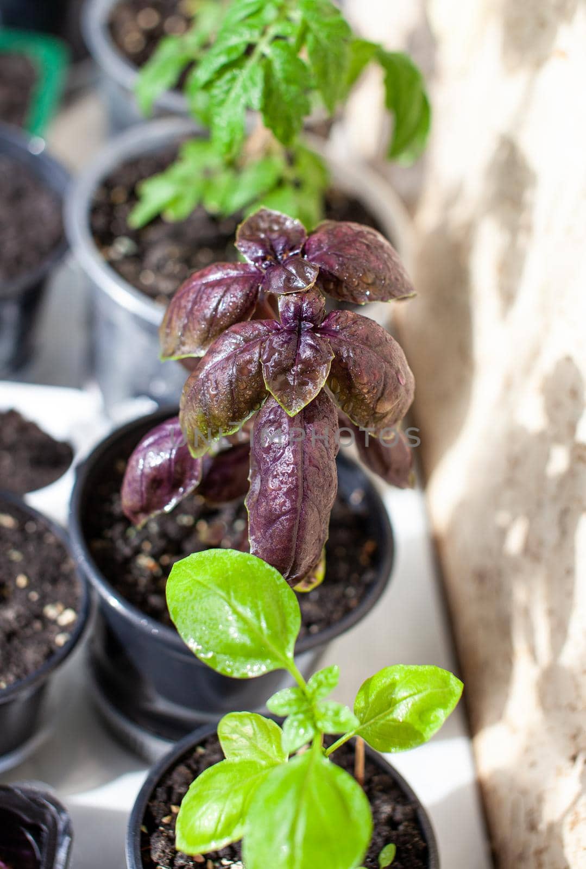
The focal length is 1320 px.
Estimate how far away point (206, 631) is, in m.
0.376
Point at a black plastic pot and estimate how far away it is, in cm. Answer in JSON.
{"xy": [161, 653], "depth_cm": 46.8}
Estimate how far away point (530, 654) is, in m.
0.486
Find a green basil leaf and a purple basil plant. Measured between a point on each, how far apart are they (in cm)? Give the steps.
Green basil leaf: pixel (233, 612), depth ≈ 37.6 cm
Purple basil plant: pixel (281, 386), depth ≈ 37.8 cm
Offset in the image plane ≈ 6.6 cm
Depth offset = 37.8 − 37.6 = 0.2 cm
Total distance = √(offset in the image plane² + depth offset²) = √(6.6² + 0.2²) = 6.6 cm
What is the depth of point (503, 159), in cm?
54.1
